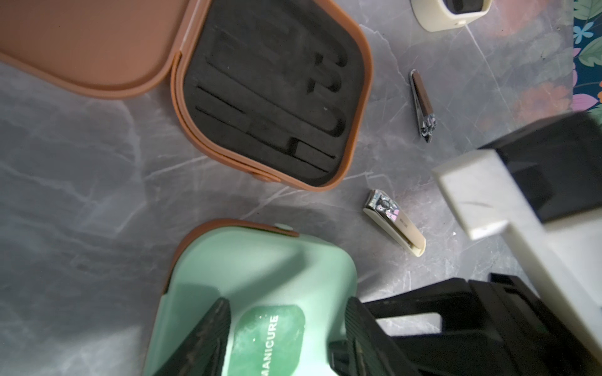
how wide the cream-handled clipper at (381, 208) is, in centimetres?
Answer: 1.8 centimetres
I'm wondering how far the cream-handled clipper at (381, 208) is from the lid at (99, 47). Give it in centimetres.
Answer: 16.3 centimetres
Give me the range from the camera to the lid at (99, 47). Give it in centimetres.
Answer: 7.4 centimetres
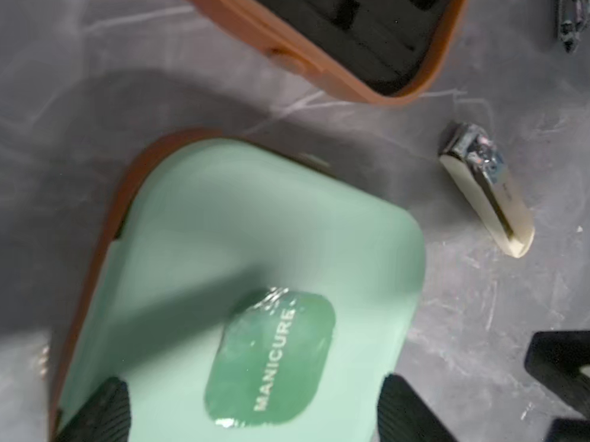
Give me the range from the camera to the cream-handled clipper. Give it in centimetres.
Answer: 16.7 centimetres
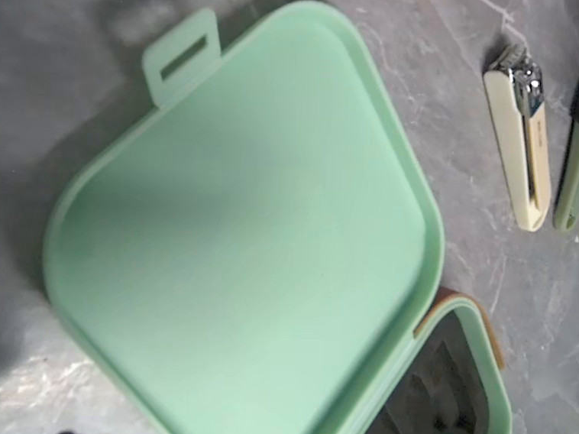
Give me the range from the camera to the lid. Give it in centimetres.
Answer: 14.3 centimetres
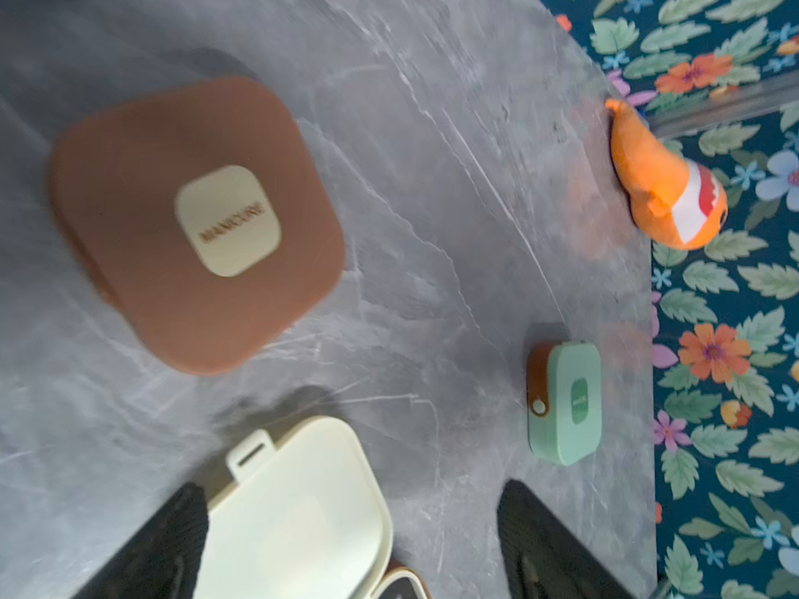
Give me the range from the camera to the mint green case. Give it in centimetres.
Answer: 36.1 centimetres
